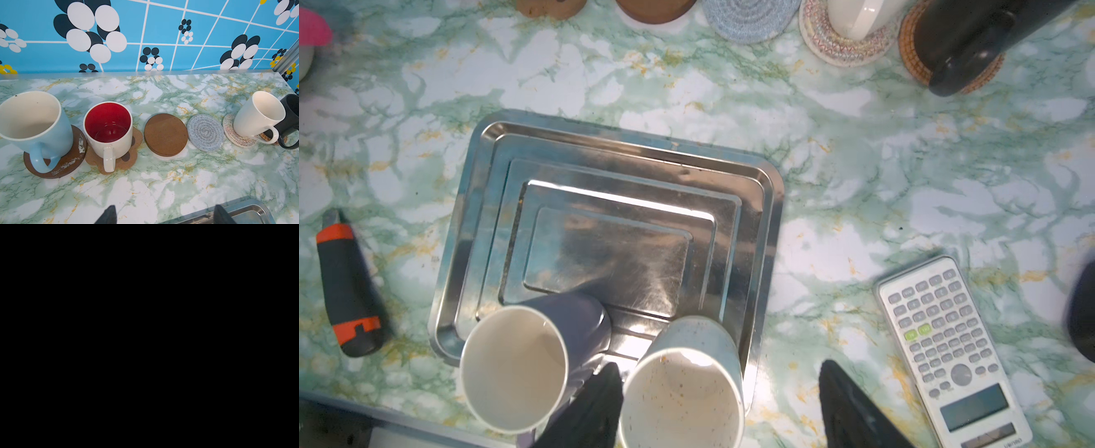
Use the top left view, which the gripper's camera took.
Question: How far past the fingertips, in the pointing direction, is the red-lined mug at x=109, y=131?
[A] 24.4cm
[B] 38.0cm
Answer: [A]

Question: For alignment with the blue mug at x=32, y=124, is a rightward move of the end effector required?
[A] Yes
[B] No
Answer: [B]

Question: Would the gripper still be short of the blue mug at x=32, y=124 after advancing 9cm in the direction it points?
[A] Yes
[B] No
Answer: [A]

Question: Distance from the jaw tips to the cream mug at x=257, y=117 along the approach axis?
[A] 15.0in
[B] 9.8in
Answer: [B]

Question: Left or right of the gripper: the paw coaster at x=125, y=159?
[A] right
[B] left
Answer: [B]

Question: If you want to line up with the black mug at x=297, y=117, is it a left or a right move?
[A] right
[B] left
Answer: [A]

